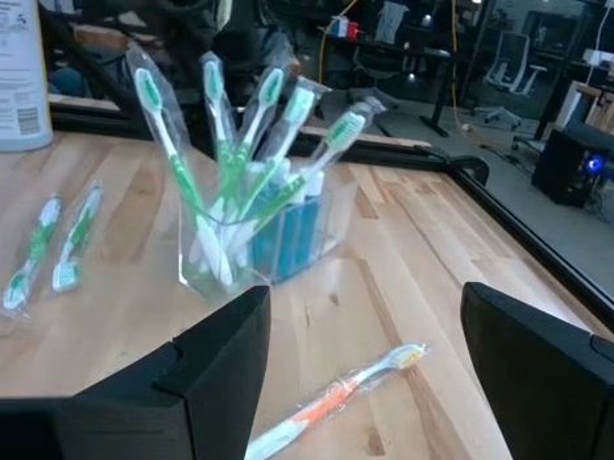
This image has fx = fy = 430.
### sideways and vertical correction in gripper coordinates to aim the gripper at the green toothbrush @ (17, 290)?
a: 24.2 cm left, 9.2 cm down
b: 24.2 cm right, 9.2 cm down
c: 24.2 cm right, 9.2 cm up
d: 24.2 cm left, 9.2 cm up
a

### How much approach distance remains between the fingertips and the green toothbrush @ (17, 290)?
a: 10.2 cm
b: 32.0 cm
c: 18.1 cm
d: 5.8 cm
c

